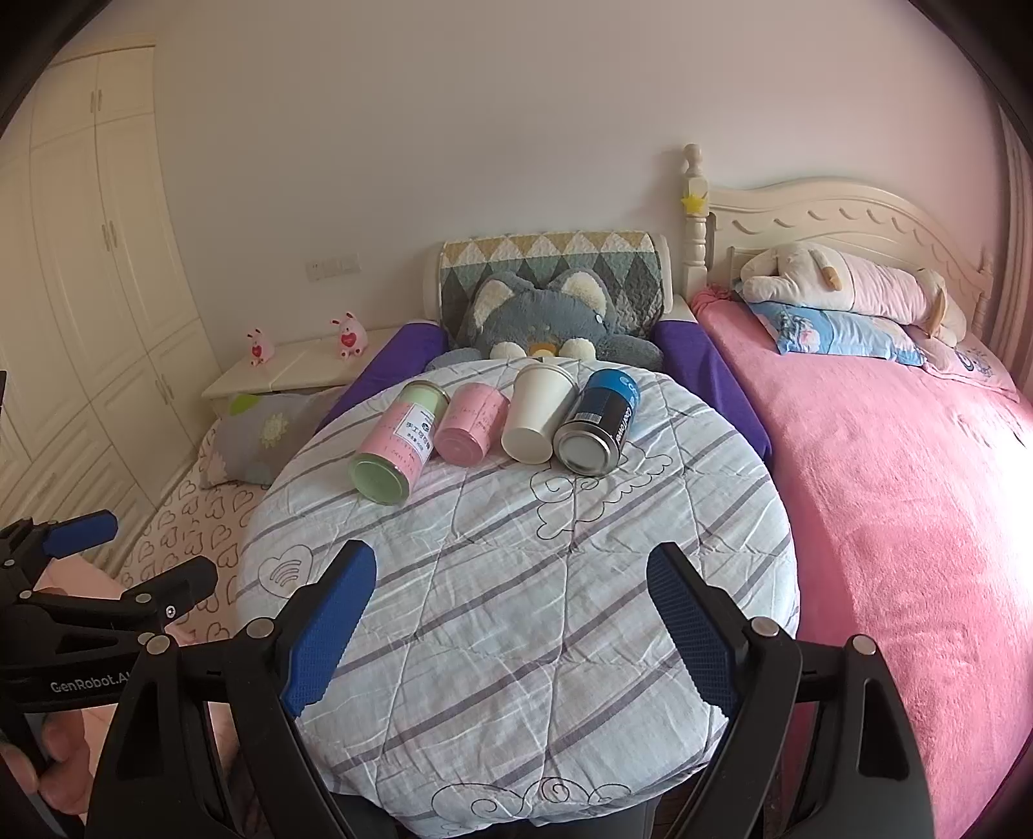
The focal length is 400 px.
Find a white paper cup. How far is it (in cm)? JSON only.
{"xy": [543, 388], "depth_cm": 40.6}
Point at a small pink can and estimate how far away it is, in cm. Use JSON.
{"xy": [468, 432], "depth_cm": 38.4}
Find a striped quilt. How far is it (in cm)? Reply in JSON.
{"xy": [511, 677], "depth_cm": 23.3}
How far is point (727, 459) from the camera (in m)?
0.37
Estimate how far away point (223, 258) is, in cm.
133.7
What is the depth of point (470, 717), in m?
0.21
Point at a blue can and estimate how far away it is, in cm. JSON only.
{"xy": [589, 441], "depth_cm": 35.1}
